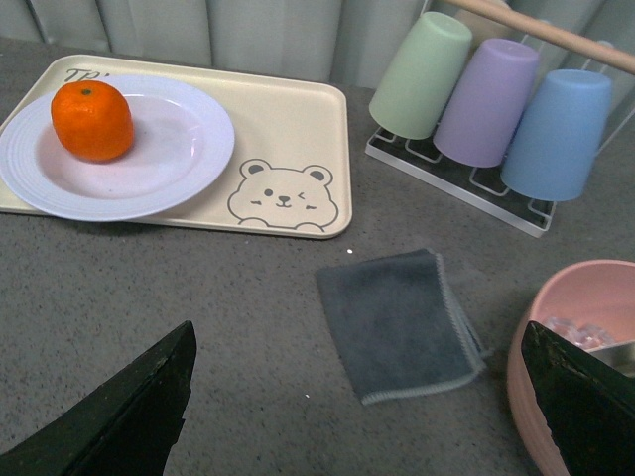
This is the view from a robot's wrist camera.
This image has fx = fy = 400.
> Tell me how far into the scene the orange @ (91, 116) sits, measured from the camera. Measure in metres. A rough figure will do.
Around 0.37 m.
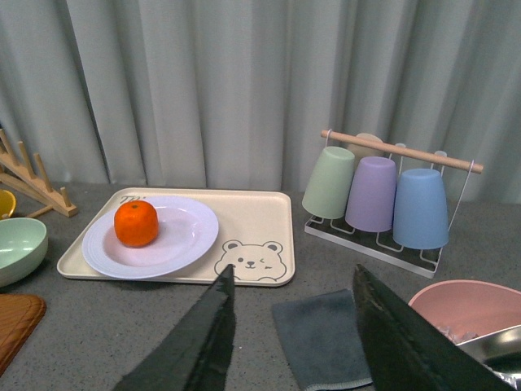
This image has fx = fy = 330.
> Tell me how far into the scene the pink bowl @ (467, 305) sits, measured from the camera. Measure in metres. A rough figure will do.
Around 0.38 m.
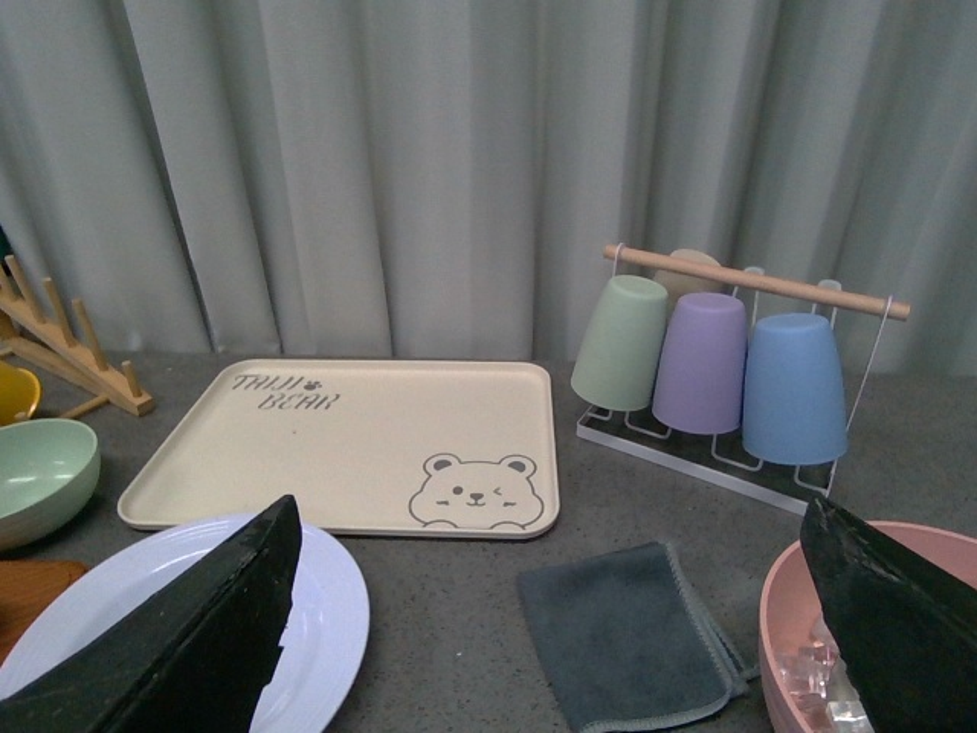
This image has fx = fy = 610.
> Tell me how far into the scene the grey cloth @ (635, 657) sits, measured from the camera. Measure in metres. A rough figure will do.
Around 0.39 m.
